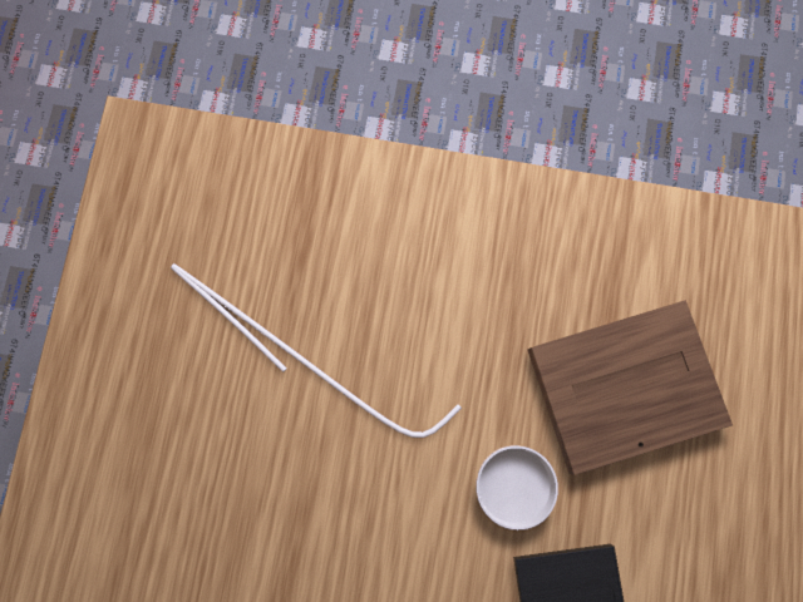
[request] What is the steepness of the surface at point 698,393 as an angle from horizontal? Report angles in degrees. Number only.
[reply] 0
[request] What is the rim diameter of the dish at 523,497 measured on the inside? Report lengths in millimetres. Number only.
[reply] 75
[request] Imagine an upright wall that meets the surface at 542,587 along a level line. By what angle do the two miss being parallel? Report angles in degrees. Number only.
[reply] 90
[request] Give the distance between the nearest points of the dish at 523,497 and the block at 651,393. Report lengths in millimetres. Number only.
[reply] 17
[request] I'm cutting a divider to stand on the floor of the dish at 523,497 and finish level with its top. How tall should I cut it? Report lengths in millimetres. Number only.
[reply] 19
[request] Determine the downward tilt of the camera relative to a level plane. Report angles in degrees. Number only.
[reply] 81
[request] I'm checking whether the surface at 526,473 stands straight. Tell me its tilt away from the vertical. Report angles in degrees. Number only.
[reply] 90
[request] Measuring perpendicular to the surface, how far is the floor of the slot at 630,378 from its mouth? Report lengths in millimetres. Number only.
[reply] 4
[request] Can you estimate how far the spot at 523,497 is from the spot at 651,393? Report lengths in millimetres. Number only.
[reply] 164
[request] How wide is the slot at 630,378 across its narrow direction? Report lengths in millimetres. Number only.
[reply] 21
